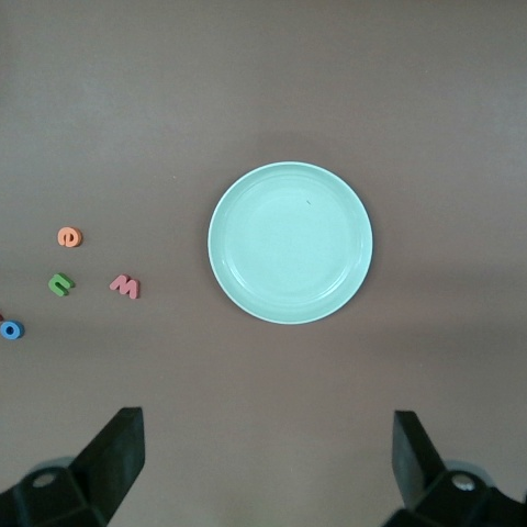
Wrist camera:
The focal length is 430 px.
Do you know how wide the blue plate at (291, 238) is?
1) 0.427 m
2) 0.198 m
2) 0.198 m
